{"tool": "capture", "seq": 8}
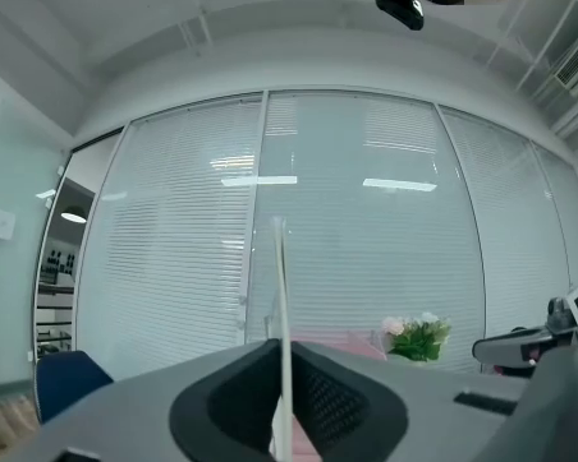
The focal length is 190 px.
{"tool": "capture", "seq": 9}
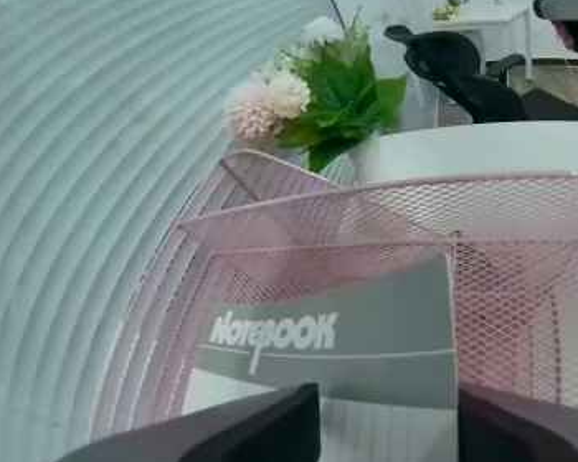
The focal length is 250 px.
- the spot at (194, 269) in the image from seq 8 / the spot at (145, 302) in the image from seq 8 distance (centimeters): 31
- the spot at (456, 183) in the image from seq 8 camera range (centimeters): 85
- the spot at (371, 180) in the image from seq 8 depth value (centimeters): 88
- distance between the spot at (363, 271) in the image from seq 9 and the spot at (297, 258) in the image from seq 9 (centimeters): 6
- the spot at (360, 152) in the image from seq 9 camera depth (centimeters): 33
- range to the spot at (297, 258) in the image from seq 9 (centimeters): 20
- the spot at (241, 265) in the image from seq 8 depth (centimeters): 78
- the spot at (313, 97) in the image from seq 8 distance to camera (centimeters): 111
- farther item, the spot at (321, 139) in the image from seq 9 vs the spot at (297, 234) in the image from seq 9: spot at (321, 139) in the image from seq 9
